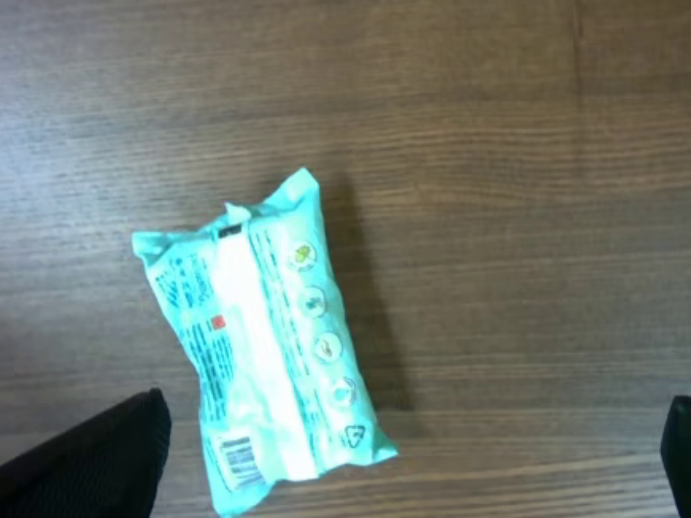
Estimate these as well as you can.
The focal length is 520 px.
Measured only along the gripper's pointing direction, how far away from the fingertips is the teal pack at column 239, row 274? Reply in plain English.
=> Along the gripper's pointing direction, the teal pack at column 239, row 274 lies ahead of the fingertips by 0.107 metres.
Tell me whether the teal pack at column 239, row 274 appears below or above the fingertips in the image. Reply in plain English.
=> The teal pack at column 239, row 274 appears above the fingertips in the image.
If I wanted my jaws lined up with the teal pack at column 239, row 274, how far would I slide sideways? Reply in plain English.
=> Lining my fingers up with the teal pack at column 239, row 274 takes a sideways move of 0.071 metres to the left.
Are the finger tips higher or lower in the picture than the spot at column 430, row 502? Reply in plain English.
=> The finger tips are higher in the picture.
